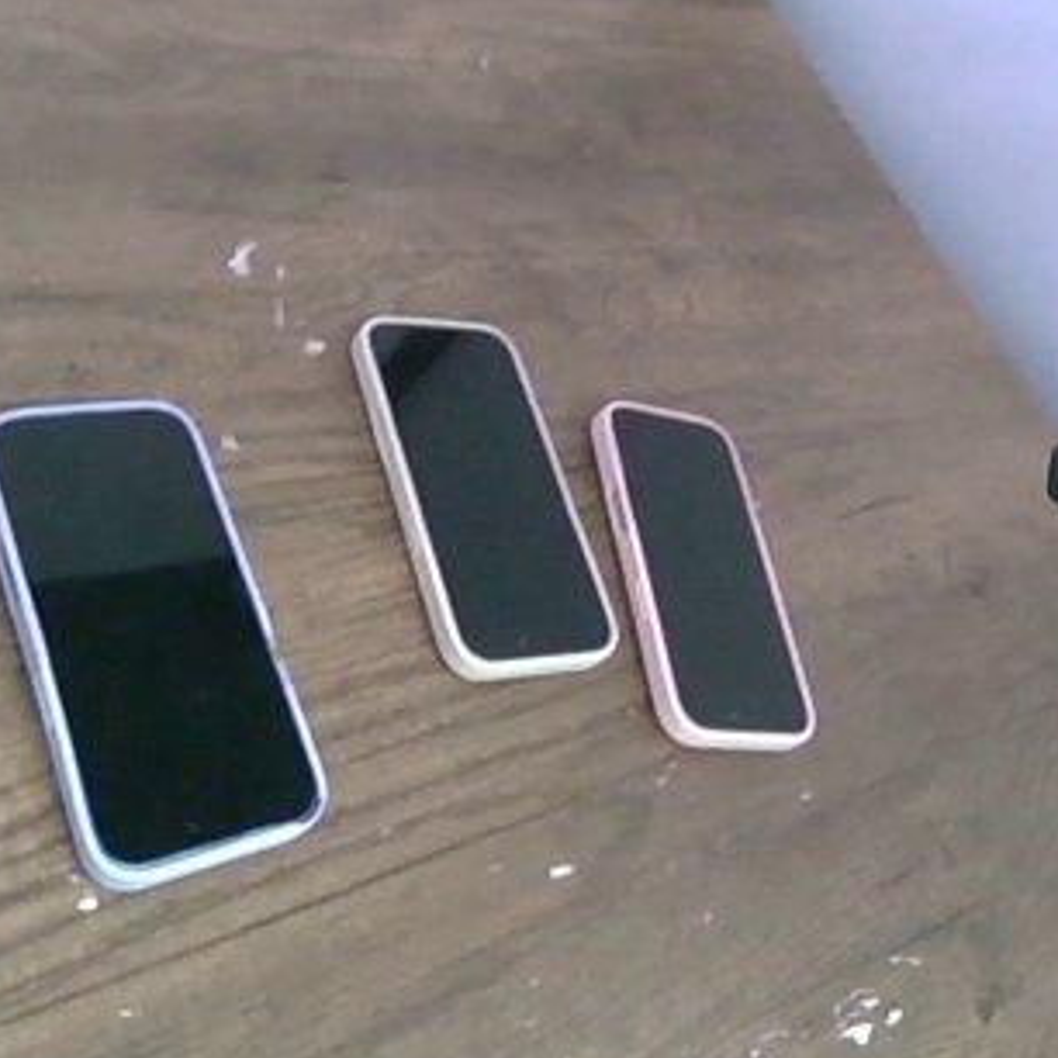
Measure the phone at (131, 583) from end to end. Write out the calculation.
True size ≈ 15.1 cm
Edge pixels: (79, 407), (215, 861)
Size in the image = √((215 - 79)² + (861 - 407)²) = 474 px
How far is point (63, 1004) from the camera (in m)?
0.35
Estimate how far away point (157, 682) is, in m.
0.40
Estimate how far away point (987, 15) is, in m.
0.88
